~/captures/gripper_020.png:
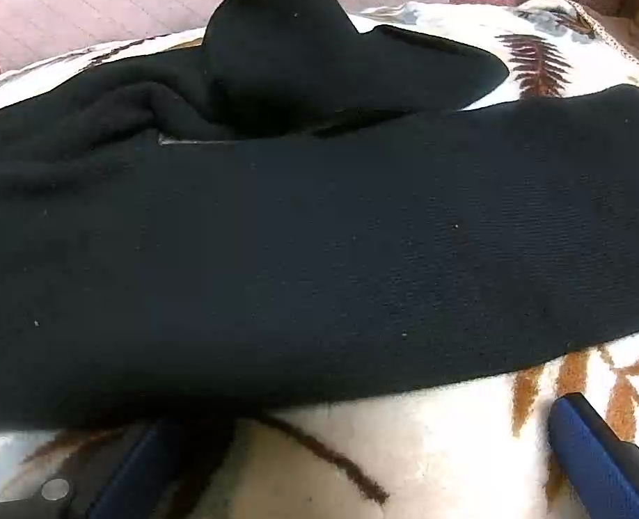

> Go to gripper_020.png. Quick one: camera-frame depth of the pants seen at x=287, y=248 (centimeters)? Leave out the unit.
12.5
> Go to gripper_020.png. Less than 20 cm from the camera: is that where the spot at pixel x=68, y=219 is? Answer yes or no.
yes
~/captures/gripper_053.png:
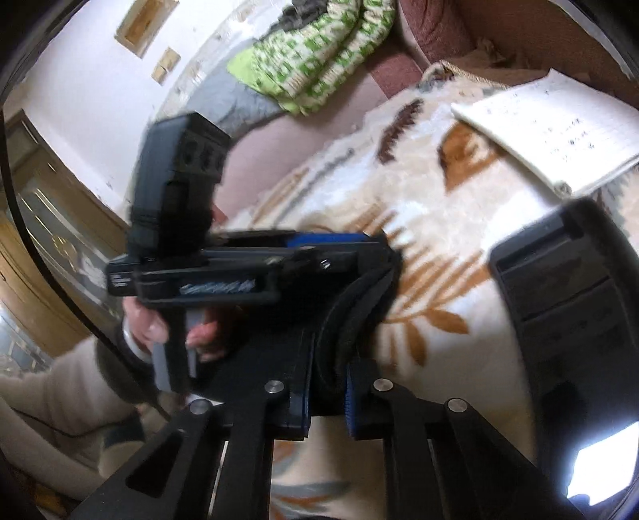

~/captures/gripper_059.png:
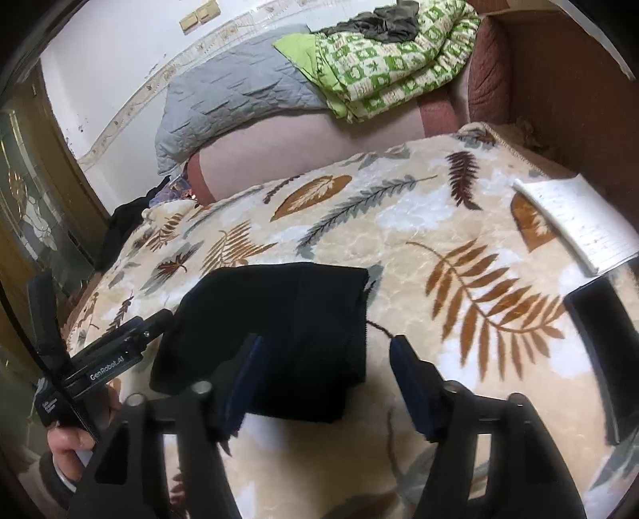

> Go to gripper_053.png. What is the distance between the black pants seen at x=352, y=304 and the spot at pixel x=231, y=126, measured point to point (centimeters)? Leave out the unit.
64.4
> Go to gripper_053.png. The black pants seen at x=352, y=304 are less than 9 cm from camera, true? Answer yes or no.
no
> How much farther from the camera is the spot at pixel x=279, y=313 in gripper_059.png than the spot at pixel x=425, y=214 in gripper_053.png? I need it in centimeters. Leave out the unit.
3.8
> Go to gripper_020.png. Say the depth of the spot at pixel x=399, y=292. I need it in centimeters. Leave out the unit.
11.4
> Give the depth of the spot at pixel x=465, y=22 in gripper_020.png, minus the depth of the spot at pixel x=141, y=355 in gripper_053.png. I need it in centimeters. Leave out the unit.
19.9
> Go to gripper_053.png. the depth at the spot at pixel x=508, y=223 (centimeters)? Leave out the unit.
10.7
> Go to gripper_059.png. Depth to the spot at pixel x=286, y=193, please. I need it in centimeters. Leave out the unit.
47.8
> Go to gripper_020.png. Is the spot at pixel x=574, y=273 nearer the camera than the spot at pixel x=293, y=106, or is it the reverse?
spot at pixel x=574, y=273
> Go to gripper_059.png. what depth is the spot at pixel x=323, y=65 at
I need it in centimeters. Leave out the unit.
38.0
